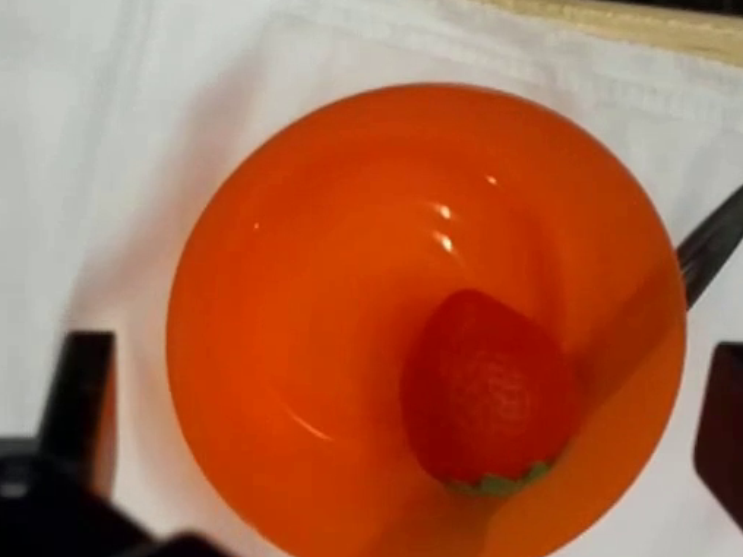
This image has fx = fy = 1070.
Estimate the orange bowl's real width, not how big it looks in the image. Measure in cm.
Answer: 12.1
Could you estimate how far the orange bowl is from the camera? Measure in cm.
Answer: 27.4
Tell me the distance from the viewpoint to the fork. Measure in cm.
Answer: 28.8
